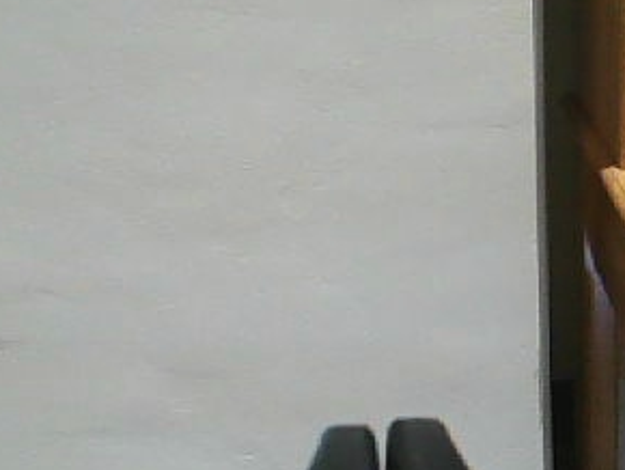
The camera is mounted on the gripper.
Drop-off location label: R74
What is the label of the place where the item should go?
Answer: R74
How far away does point (363, 14) sit from the point where this was shot (cm)?
Answer: around 78.6 cm
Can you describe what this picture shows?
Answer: Two dark gripper fingertips are seen in front of a plain, pale grey flat surface, with a dark gap and brown wood-like shapes along the right side.
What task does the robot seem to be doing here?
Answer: Unclear; no object is being held
Estimate how far from the lens point (410, 29) is. Measure in cm.
Answer: around 78.8 cm
Quick one: depth of point (70, 270) (cm)?
Answer: around 87.9 cm
Does the spot located at (98, 147) sit beyond the 37 cm mark from the camera?
Answer: yep
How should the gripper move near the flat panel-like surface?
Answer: Approach it slowly and avoid scraping it with the fingertips.
